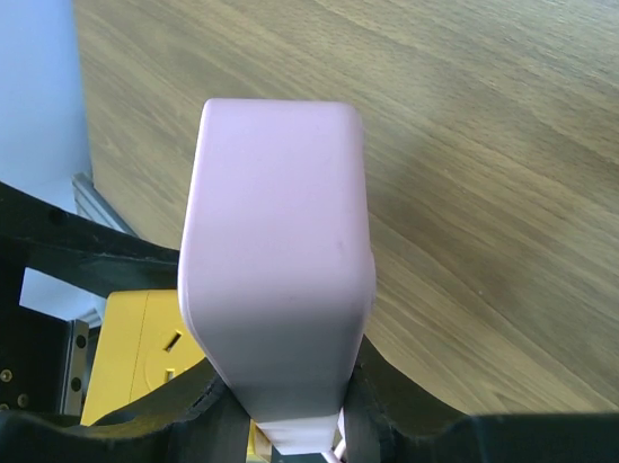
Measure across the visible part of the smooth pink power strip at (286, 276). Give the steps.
Real size ≈ 2.9 cm
Edge pixels: (180, 273), (374, 280)
Apparent size = sqrt((374 - 180)^2 + (280 - 273)^2) = 194 px
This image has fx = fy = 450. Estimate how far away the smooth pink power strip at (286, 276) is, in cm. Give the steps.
Depth = focal length * real size / apparent size = 450 * 2.9 / 194 = 6.7 cm
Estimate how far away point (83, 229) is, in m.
0.17
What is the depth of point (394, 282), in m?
0.28
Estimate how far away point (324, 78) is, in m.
0.26
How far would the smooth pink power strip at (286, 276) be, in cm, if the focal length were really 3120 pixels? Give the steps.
Depth = focal length * real size / apparent size = 3120 * 2.9 / 194 = 46.6 cm
